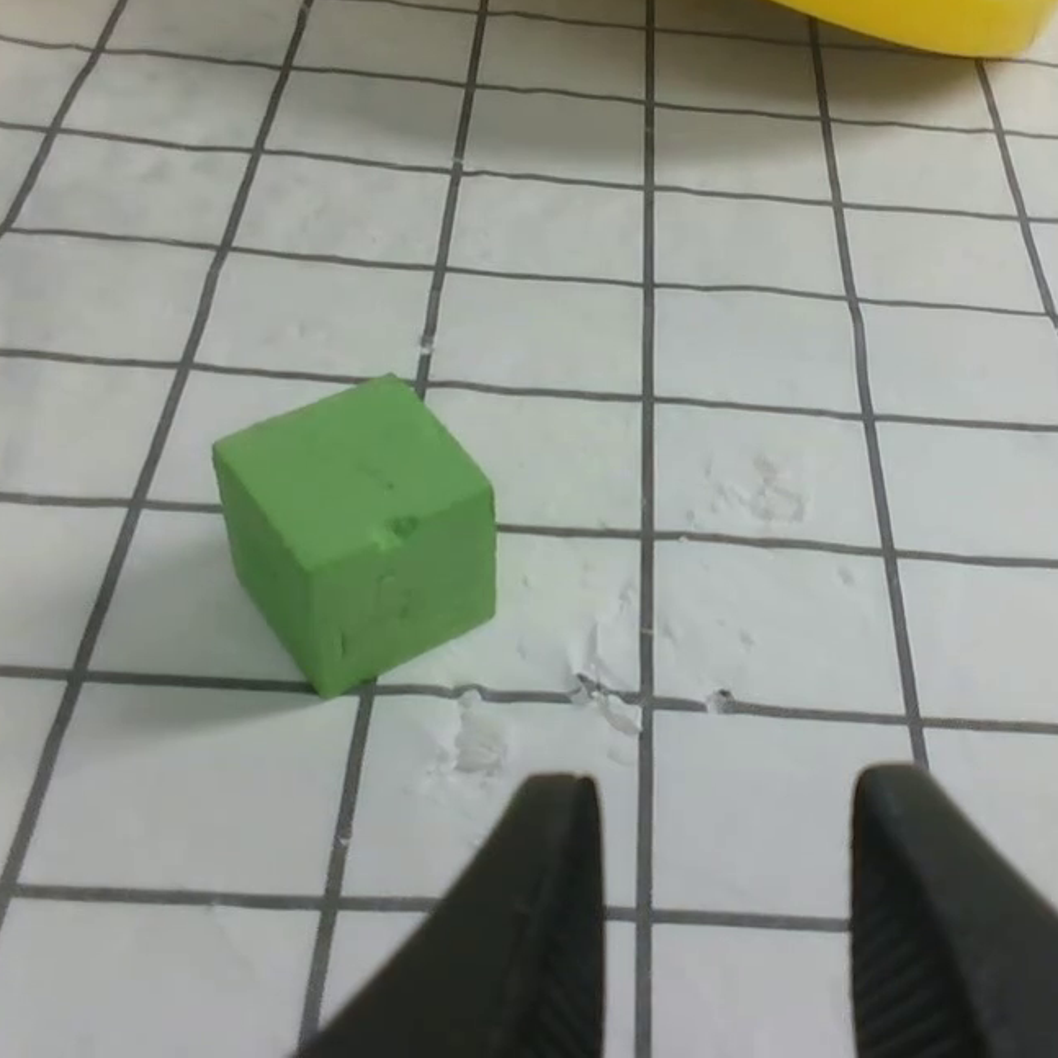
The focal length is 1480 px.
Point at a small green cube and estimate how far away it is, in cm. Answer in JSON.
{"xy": [352, 488], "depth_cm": 23.8}
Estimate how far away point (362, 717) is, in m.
0.250
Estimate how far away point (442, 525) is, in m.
0.239
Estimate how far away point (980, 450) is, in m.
0.313
